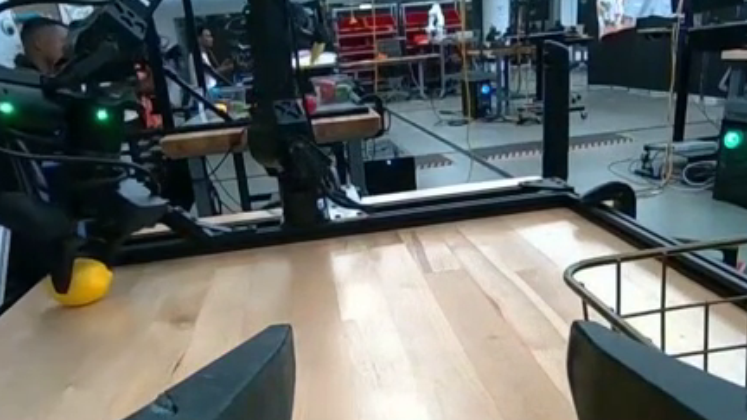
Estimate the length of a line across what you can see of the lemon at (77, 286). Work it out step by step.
Physical size ≈ 6.1 cm
Edge pixels: (58, 301), (105, 266)
Apparent size = √((105 − 58)² + (301 − 266)²) = 59 px
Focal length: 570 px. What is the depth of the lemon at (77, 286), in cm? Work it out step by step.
Depth = focal length × physical size ÷ apparent size = 570 × 6.1 ÷ 59 = 58.9 cm
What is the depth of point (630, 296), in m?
0.517
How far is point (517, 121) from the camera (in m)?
4.681
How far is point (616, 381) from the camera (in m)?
0.087
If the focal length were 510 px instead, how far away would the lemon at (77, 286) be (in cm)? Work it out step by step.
Depth = focal length × physical size ÷ apparent size = 510 × 6.1 ÷ 59 = 52.7 cm
